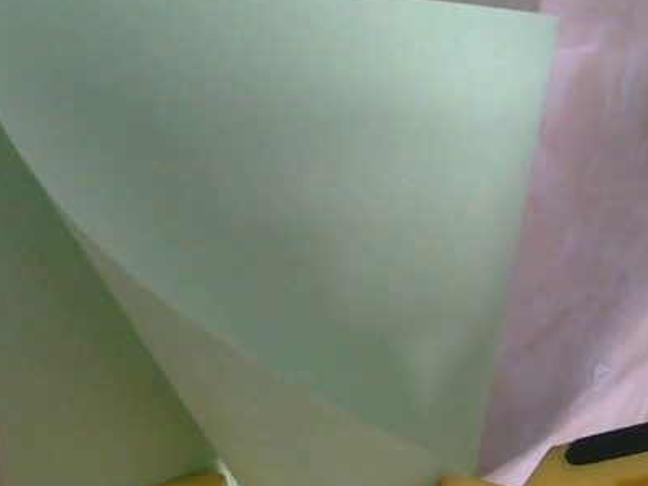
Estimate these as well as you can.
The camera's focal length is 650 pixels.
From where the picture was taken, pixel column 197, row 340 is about 3.1 in away.
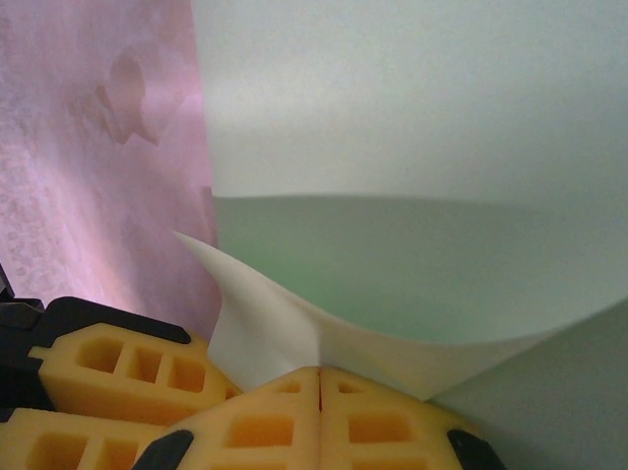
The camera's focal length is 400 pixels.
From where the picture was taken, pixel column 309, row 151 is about 3.1 in away.
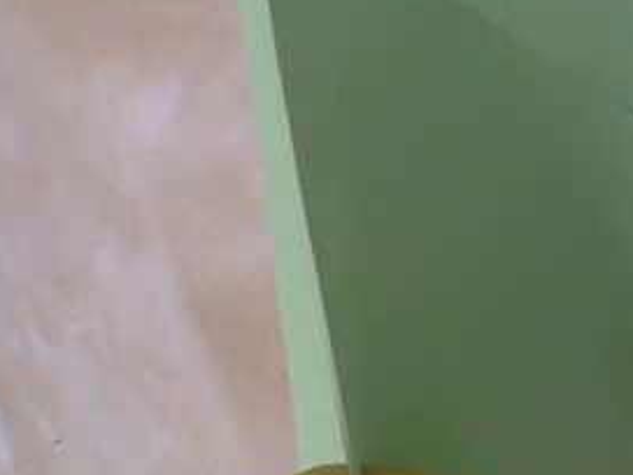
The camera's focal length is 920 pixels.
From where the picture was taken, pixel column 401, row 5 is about 4.2 in away.
